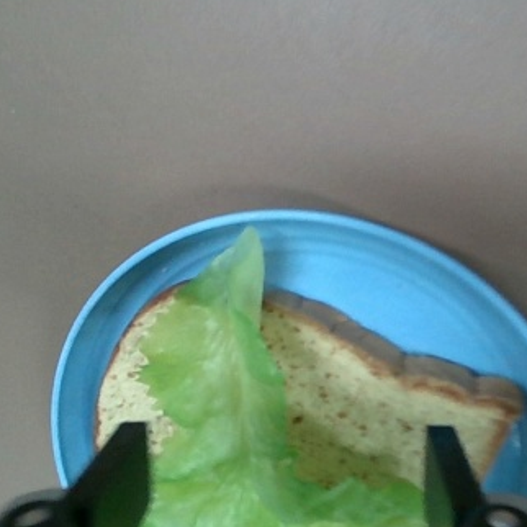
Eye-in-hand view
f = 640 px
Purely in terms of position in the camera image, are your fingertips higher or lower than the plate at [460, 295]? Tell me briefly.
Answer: In the camera image, the fingertips appear lower than the plate at [460, 295].
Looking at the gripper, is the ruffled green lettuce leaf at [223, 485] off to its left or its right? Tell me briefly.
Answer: Left, I think.
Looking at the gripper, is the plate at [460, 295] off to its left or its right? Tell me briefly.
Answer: Right, I think.
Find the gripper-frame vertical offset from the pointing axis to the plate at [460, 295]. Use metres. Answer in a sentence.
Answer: Go 0.03 m up.
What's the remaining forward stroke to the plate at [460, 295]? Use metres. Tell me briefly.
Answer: Estimated 0.05 m.
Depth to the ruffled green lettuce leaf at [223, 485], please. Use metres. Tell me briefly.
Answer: 0.22 m.
